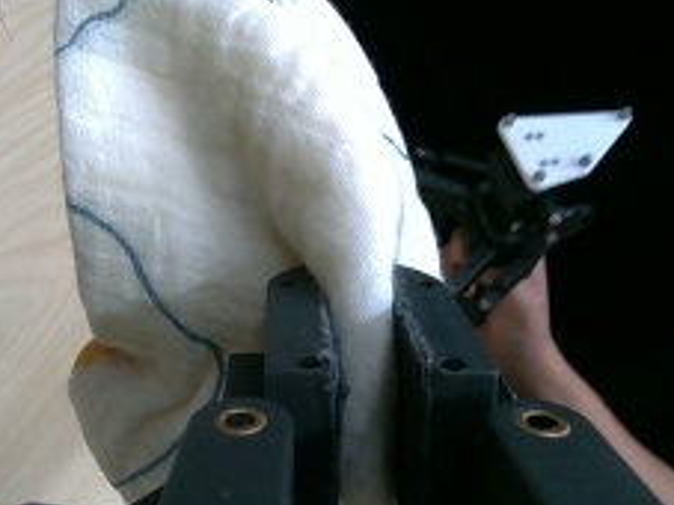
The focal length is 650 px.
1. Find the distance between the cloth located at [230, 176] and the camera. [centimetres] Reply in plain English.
10 cm from the camera.
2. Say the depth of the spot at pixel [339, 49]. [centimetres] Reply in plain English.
Estimated at 11 cm.
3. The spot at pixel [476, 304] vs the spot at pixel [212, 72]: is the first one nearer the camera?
no
